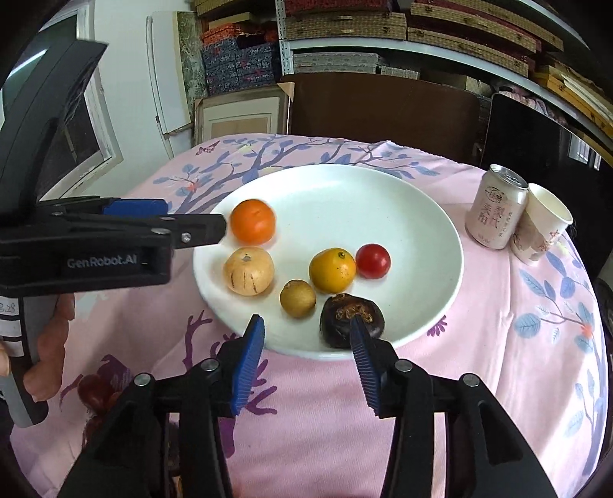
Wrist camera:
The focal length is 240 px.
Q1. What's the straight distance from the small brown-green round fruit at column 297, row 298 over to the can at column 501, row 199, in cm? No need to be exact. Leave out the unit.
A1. 23

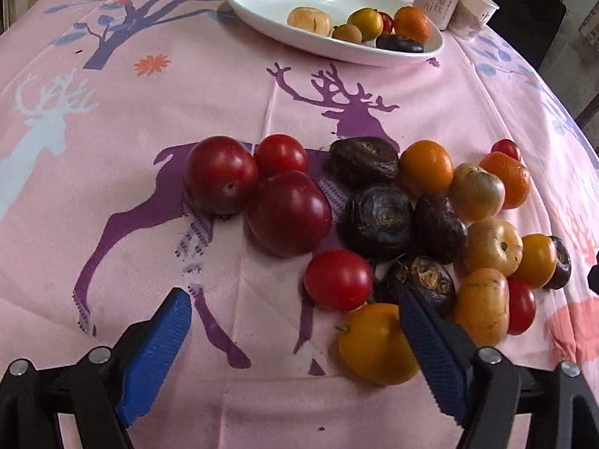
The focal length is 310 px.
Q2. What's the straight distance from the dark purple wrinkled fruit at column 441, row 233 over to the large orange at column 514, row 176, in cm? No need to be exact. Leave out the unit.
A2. 10

